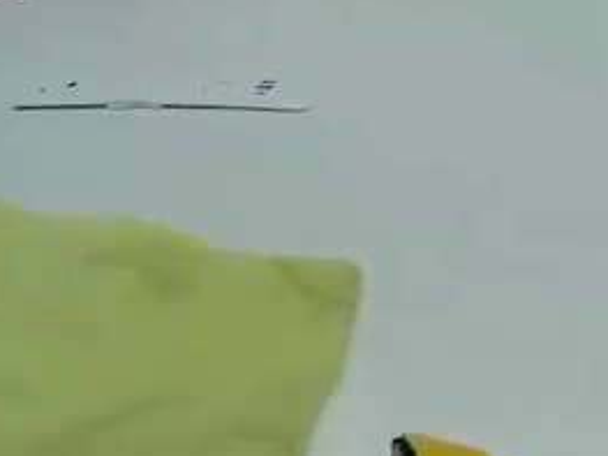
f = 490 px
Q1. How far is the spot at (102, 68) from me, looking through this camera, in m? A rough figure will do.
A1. 0.46 m.

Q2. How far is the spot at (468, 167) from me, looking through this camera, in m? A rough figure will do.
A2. 0.29 m.

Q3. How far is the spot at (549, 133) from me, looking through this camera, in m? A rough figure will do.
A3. 0.31 m.

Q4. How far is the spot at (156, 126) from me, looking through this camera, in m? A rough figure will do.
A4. 0.35 m.

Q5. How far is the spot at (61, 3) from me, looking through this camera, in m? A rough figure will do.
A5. 0.75 m.

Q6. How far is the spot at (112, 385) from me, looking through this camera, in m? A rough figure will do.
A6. 0.18 m.

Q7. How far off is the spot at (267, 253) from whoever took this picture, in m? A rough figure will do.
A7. 0.24 m.

